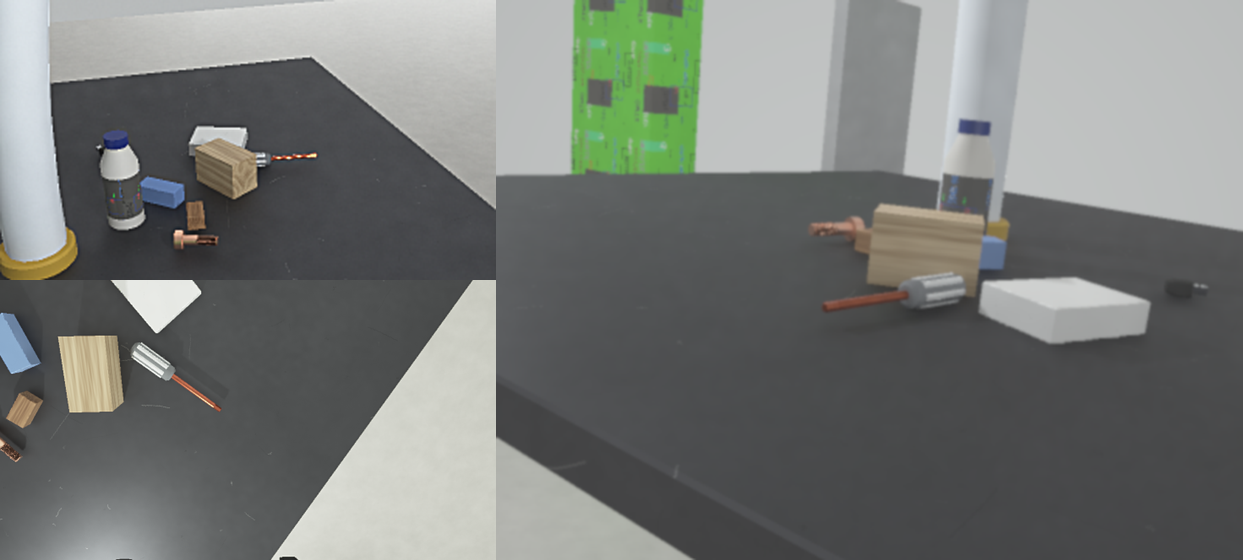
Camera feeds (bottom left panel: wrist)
Weighing the spot at pixel (187, 449) against the block at pixel (91, 372) for camera distance, the nearer is the block at pixel (91, 372).
From the viewpoint of this photo, the screwdriver at pixel (164, 369) is 37.5 cm away.
The z-distance from the camera to the spot at pixel (67, 334) is 36.7 cm.
